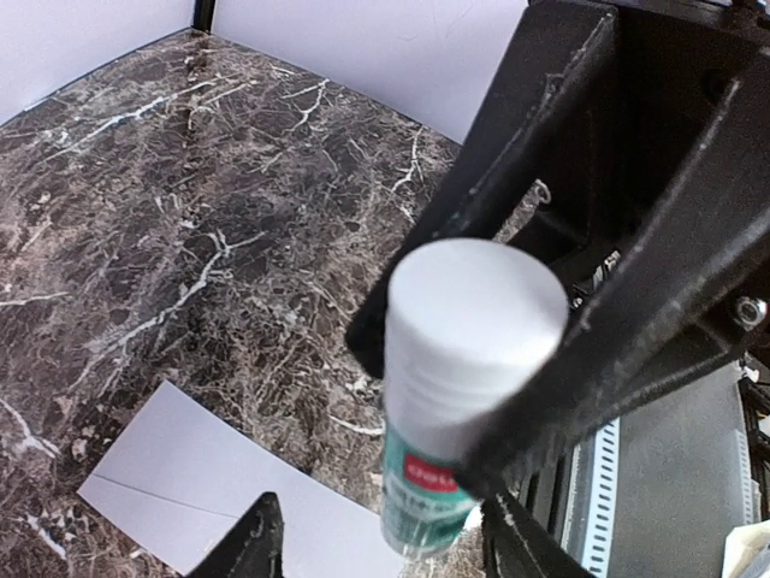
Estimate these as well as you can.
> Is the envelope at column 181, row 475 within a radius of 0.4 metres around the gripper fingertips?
Yes
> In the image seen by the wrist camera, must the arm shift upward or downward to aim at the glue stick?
Up
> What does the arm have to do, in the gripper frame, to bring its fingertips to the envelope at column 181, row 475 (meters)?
Left 0.135 metres, then down 0.126 metres, then forward 0.107 metres
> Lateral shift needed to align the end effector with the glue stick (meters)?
Right 0.010 metres
